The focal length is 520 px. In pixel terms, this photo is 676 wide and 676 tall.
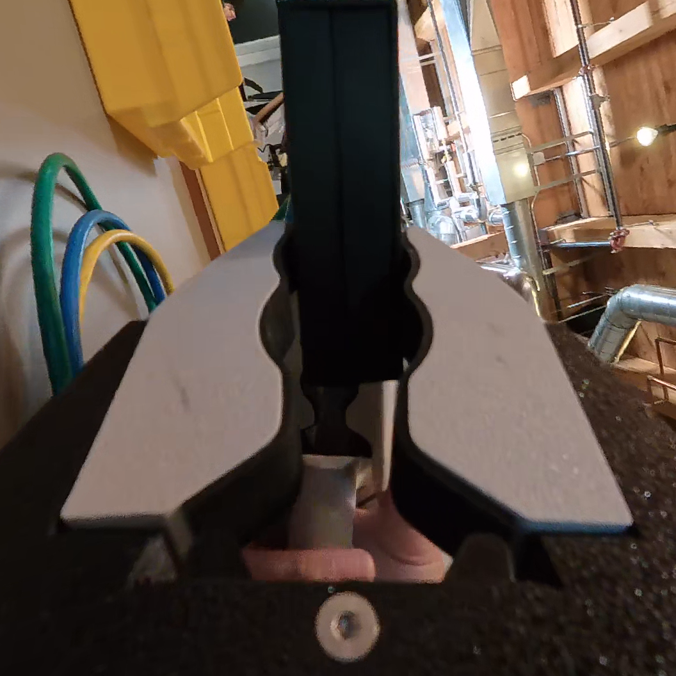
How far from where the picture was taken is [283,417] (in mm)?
77

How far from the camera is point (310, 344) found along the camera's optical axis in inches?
4.76

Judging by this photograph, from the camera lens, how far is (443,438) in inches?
2.91

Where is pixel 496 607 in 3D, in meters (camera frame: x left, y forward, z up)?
(-0.016, 0.054, -0.026)

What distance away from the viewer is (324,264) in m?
0.11

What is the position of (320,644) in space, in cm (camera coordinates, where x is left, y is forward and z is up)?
(0.2, 5.3, -2.8)

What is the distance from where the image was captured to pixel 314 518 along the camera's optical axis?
220mm

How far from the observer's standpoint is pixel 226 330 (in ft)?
0.30

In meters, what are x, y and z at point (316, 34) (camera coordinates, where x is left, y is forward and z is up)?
(0.004, 0.095, 0.061)

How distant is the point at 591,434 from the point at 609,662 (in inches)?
1.21

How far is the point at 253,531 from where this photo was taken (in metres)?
0.08

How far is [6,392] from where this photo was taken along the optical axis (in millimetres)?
158

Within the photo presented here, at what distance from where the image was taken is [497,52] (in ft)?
11.68
